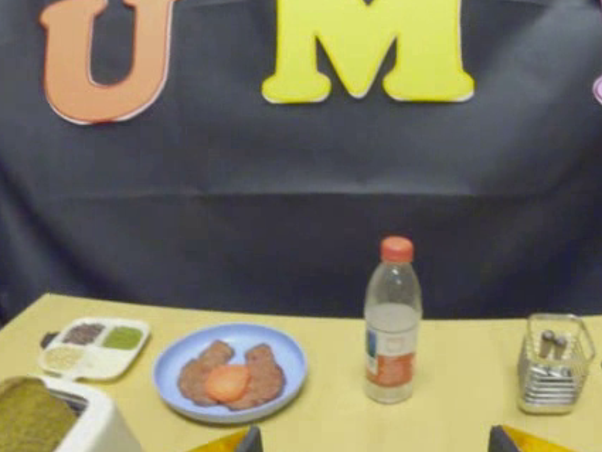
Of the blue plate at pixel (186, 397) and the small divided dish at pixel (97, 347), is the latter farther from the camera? yes
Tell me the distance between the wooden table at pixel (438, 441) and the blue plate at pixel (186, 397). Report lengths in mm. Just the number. 314
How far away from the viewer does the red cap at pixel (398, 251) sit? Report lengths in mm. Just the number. 465
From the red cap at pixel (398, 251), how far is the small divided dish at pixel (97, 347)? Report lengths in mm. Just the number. 495
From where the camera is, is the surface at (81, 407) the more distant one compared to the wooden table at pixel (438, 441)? no
